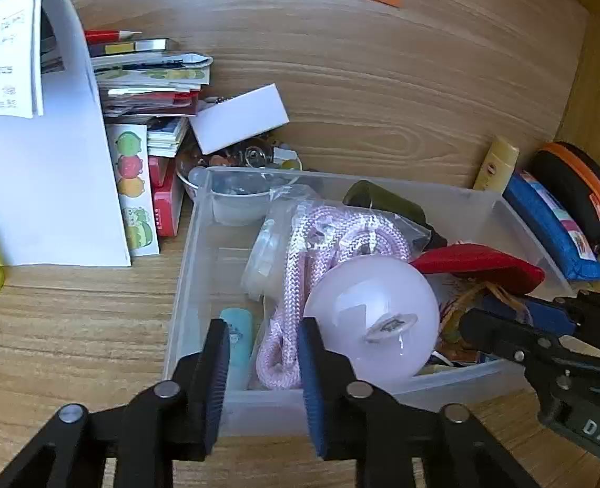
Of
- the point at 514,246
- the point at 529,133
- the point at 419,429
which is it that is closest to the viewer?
the point at 419,429

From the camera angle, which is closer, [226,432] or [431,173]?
[226,432]

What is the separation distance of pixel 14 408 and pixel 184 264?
0.154 metres

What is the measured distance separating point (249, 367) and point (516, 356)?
0.479 ft

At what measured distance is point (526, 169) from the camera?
1.247 ft

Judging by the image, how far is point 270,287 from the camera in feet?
0.563

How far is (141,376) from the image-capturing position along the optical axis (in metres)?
0.167

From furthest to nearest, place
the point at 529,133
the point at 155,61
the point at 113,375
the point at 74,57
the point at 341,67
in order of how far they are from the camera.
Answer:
the point at 529,133 → the point at 341,67 → the point at 155,61 → the point at 113,375 → the point at 74,57

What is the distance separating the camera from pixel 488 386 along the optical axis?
0.513ft

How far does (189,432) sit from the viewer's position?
0.066m

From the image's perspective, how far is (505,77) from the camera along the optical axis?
0.997ft

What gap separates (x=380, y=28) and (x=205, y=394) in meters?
0.326

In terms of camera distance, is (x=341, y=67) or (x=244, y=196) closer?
(x=244, y=196)

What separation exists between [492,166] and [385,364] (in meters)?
0.342

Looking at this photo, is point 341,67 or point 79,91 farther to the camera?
point 341,67

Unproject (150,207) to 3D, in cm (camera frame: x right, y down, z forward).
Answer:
(-10.8, -2.7, 21.6)

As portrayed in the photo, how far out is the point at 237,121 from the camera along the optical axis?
229mm

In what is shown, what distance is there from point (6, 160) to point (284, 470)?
26.6cm

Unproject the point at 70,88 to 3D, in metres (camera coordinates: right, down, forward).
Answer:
(-0.125, -0.089, 0.131)

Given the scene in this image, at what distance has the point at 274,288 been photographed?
169 millimetres

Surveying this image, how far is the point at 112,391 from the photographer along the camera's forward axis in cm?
15.4

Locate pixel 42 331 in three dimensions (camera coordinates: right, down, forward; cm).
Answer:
(-17.8, 6.2, 16.8)

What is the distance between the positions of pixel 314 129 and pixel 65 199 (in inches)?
9.51
